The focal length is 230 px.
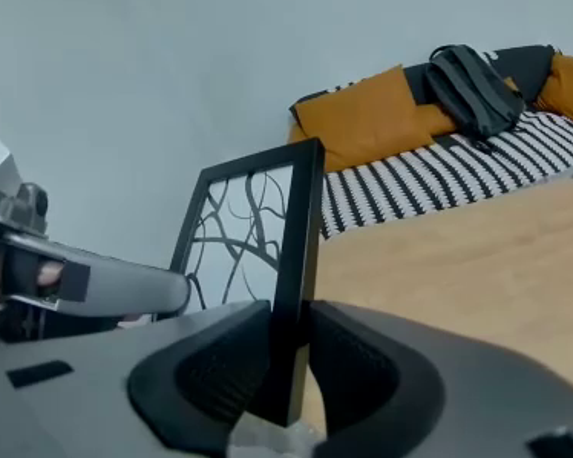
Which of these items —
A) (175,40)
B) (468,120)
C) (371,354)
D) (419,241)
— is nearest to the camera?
(371,354)

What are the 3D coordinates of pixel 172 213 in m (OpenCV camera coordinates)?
(-0.608, -0.069, 1.160)

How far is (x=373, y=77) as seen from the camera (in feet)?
2.77

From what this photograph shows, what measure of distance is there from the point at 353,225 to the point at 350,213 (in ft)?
0.18

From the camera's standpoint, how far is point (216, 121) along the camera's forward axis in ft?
4.01

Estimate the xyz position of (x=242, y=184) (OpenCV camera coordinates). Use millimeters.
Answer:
(-29, -29, 148)

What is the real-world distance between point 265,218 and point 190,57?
4.352 feet

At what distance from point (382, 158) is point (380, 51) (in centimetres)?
54.2

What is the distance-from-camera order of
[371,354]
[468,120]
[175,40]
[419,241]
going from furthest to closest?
1. [175,40]
2. [468,120]
3. [419,241]
4. [371,354]

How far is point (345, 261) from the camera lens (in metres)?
0.56

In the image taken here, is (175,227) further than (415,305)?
Yes

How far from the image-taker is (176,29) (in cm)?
86.8

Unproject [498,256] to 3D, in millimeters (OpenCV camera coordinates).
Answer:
(454, 76, 399)

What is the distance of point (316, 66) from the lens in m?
0.95

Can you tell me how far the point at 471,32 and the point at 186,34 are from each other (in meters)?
1.46

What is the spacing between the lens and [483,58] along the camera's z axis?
0.69 metres

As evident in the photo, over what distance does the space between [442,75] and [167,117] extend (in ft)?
4.67

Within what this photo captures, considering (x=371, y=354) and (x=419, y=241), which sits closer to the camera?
(x=371, y=354)

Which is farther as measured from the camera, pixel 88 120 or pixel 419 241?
pixel 88 120

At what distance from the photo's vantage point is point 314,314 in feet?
0.34

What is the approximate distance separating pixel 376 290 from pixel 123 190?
3.494ft

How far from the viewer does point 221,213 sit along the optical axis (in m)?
0.15

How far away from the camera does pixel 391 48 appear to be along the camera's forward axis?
829mm
